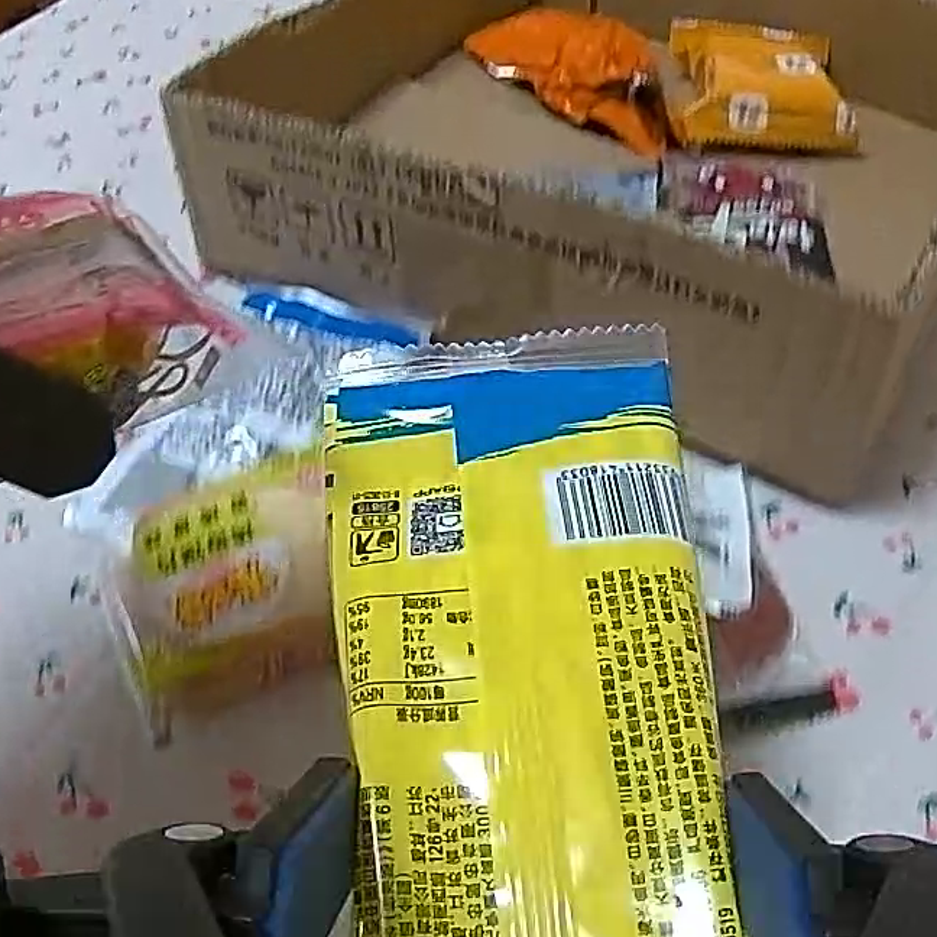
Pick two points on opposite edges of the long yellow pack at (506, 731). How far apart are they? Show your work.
Actual size ≈ 4.9 cm
Edge pixels: (353, 738), (715, 723)
Size in pixels = √((715 - 353)² + (738 - 723)²) = 362 px
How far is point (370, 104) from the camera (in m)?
0.424
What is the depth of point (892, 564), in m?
0.302
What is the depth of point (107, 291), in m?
0.157
